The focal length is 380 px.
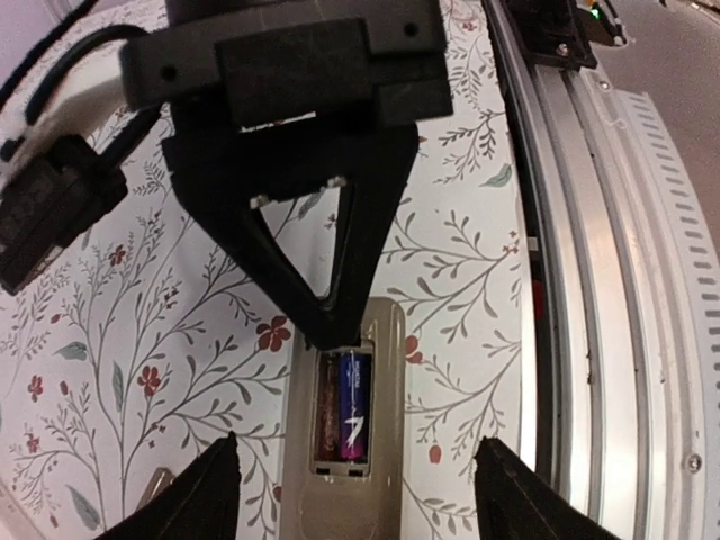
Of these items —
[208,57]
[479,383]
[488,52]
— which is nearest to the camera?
[208,57]

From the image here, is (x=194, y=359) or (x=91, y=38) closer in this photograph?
(x=91, y=38)

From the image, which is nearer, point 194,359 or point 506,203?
point 194,359

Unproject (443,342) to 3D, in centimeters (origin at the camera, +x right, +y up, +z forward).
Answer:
(4.1, -3.6, 17.4)

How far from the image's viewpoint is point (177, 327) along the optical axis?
0.188 m

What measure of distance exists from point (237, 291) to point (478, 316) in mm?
123

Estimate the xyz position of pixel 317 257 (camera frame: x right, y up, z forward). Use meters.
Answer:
(-0.020, 0.004, 0.200)

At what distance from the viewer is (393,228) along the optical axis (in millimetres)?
204

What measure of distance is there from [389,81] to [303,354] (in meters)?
0.117

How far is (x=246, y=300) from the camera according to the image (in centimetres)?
19.2

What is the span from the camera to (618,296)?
17.4cm

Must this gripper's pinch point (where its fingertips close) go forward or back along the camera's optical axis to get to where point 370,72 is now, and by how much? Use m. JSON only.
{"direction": "back", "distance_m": 0.025}

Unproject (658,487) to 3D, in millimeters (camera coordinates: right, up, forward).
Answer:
(148, -109, 125)

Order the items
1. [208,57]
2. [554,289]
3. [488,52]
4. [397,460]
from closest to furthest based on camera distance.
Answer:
[208,57]
[397,460]
[554,289]
[488,52]

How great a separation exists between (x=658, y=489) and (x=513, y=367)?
0.105 meters

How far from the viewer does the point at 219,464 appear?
0.079 m

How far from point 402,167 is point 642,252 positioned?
17.8cm

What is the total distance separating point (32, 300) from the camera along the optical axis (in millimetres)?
204

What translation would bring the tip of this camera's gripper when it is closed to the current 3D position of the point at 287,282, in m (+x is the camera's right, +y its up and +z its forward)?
(-0.021, 0.046, 0.020)

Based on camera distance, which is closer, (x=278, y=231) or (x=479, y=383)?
(x=479, y=383)

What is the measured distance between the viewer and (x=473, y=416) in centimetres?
15.7

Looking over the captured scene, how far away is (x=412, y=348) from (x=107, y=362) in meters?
0.168

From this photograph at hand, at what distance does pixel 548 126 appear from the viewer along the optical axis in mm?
235

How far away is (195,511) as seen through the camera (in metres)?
0.063

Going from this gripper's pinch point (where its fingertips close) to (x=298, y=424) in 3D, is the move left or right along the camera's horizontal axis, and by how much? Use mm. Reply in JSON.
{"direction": "left", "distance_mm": 24}

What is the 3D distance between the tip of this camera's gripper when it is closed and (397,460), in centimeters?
5.2

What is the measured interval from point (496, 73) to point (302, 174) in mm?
248
